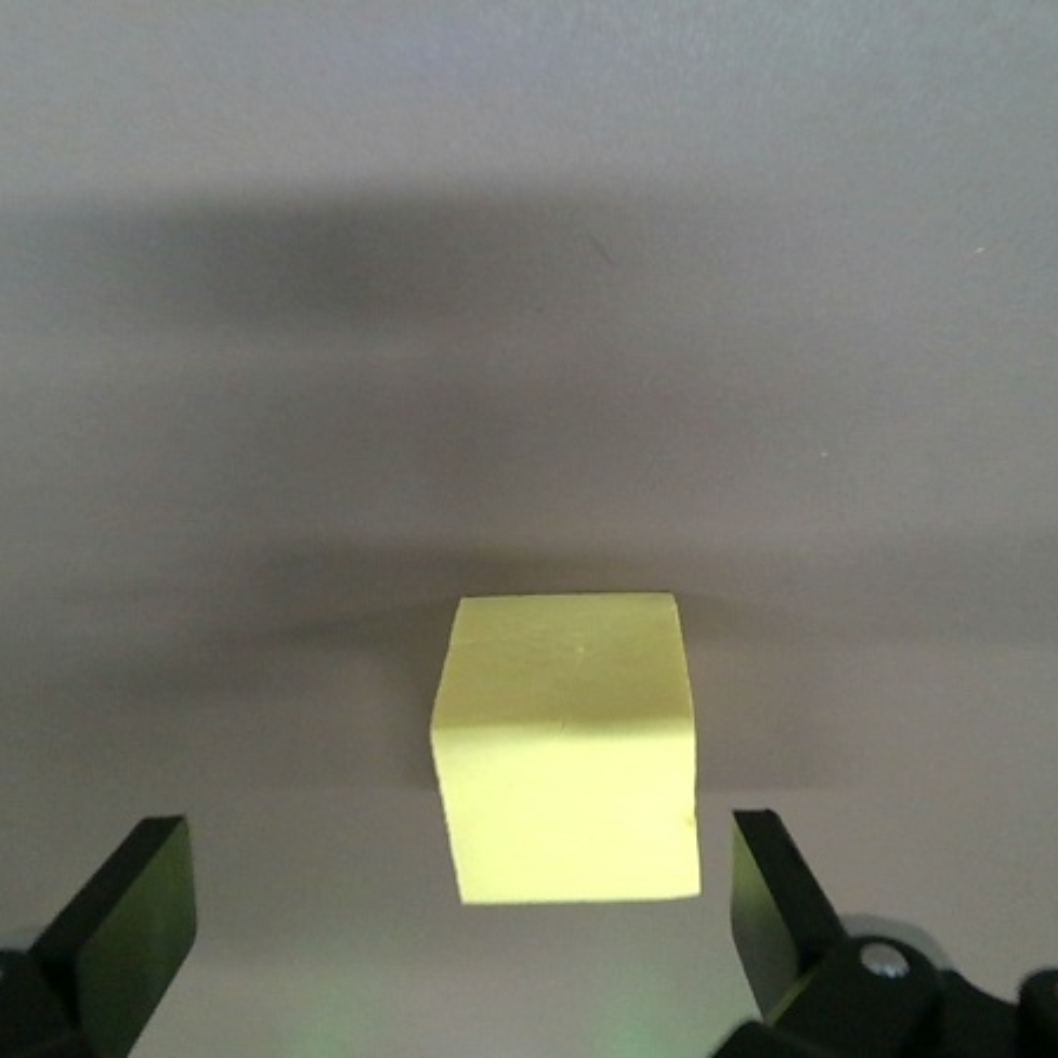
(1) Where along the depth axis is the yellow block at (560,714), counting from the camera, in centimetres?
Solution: 21.8 cm
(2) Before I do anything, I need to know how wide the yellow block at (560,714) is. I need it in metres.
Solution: 0.062 m
